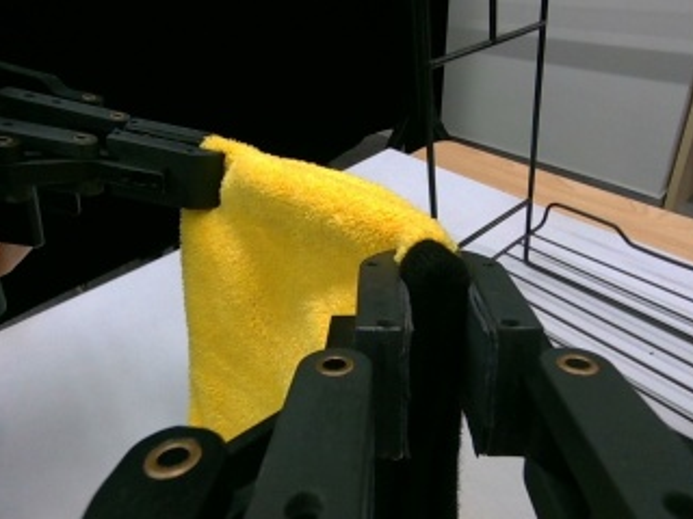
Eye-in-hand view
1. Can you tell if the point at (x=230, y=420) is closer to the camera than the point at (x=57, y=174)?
No.
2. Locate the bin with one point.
The camera can't see the bin from here.
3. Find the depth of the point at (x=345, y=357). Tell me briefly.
That's 69 millimeters.
